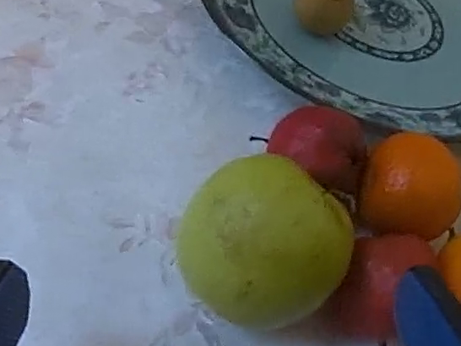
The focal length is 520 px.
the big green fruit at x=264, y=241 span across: 4.3 cm
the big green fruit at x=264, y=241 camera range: 11.6 cm
